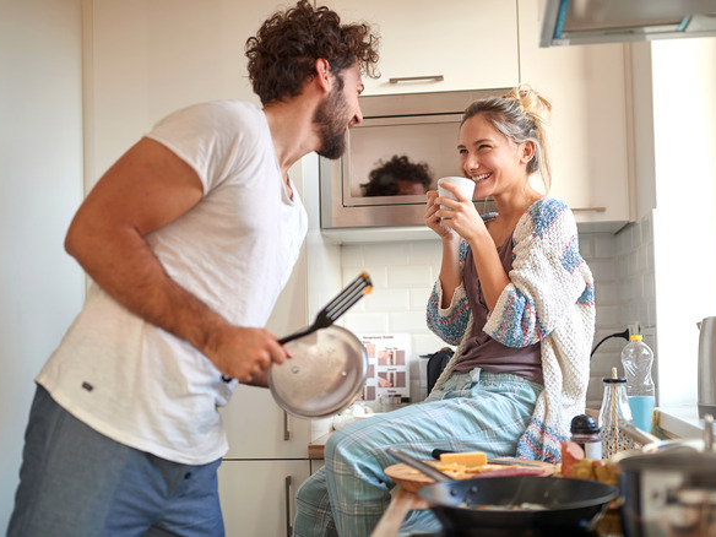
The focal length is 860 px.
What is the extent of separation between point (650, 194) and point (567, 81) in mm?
475

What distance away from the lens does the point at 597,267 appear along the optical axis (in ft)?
9.79

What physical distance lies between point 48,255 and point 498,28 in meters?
1.53

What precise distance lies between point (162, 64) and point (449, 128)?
0.95 m

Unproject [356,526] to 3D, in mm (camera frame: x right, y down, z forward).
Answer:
(-3, 510, 1703)

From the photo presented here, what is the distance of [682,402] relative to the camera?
2.40m

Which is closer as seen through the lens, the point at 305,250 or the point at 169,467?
the point at 169,467

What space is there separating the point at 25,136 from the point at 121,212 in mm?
1222

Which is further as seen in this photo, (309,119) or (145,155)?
(309,119)

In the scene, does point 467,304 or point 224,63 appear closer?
point 467,304

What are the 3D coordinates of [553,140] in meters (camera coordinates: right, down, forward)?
(0.61, -0.40, 2.67)

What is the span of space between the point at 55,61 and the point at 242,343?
66.7 inches

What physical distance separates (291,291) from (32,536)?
1380mm

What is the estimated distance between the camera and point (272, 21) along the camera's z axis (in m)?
1.76

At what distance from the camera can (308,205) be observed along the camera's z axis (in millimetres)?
2713

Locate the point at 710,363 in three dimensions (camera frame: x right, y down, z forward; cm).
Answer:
(82, 22, 199)

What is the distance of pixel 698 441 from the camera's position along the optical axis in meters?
0.96

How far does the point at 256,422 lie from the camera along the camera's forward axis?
2619 millimetres

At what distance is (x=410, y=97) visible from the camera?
2.73 metres

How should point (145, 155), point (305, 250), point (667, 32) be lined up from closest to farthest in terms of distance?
point (667, 32) → point (145, 155) → point (305, 250)

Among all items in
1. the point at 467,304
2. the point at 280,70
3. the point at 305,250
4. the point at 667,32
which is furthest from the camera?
the point at 305,250

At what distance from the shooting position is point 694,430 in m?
1.84

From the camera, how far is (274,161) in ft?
4.94
